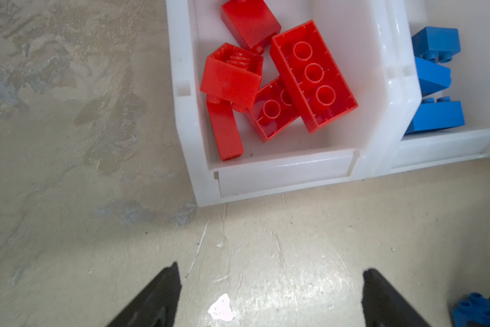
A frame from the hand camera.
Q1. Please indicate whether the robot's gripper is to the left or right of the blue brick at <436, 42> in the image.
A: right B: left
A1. B

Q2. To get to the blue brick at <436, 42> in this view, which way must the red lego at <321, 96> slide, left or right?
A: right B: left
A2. A

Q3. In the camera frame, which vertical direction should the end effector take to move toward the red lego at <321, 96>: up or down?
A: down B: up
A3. B

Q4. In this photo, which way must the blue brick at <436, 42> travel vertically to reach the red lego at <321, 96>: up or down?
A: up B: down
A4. B

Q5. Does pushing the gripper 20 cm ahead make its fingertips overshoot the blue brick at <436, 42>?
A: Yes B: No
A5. A

